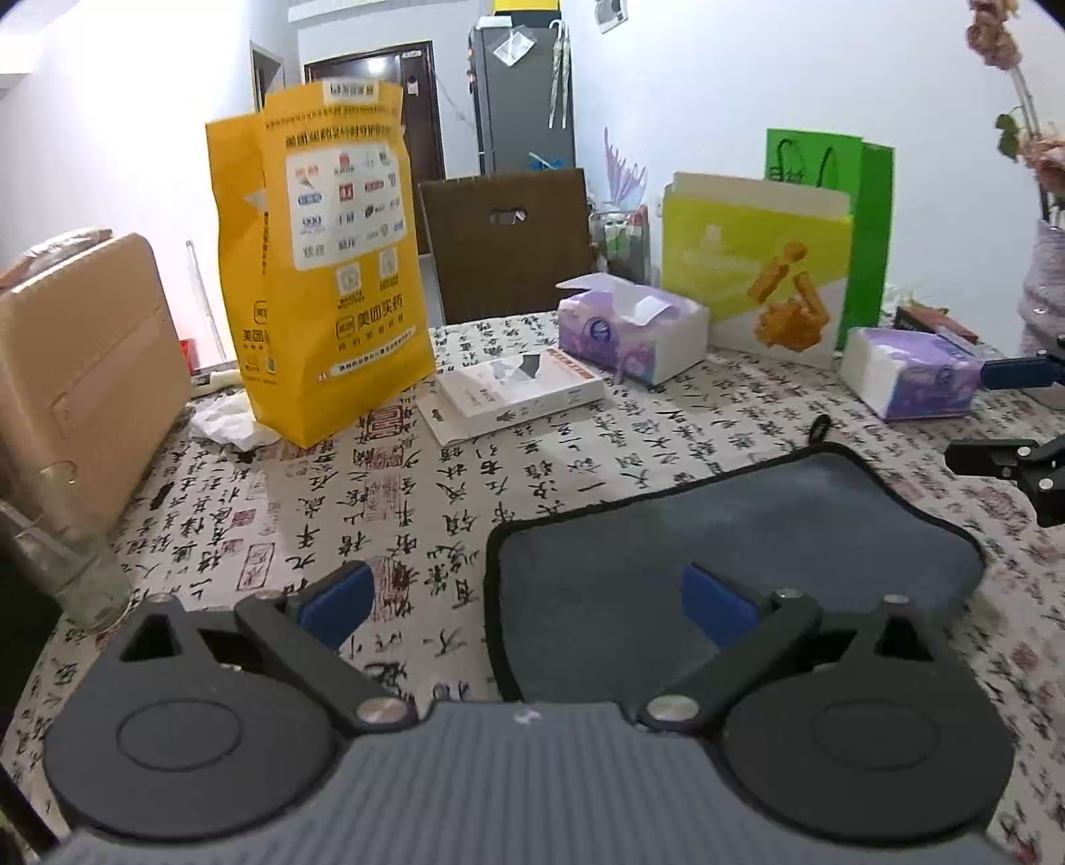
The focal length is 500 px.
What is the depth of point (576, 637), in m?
0.235
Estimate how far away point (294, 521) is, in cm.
34.3
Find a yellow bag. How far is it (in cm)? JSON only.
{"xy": [323, 265], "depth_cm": 35.0}
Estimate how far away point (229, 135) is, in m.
0.291
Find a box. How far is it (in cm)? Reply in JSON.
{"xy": [641, 331], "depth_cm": 45.1}
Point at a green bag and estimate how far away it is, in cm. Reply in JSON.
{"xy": [845, 164], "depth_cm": 42.9}
